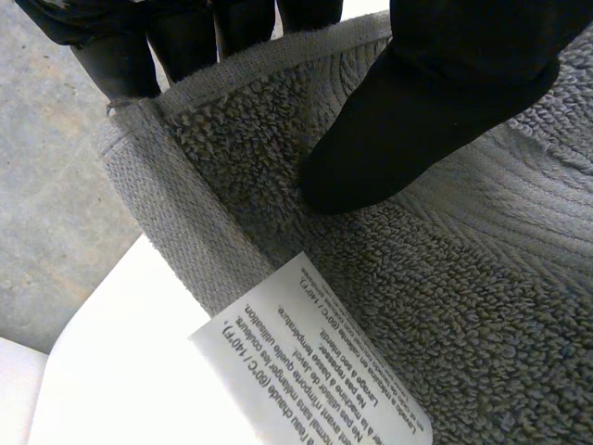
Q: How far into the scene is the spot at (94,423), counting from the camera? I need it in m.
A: 0.271 m
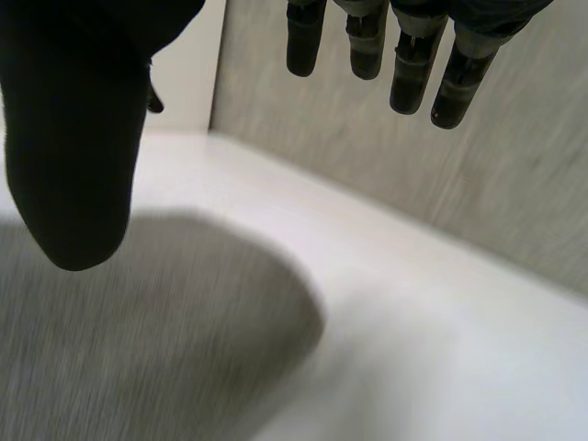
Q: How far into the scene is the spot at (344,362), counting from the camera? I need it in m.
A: 0.269 m
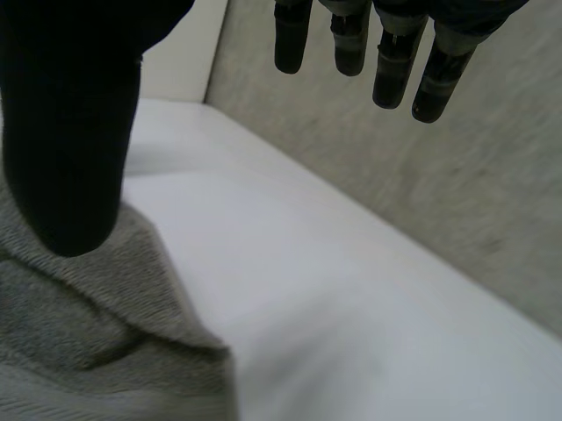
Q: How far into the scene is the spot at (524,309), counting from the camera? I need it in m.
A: 0.558 m
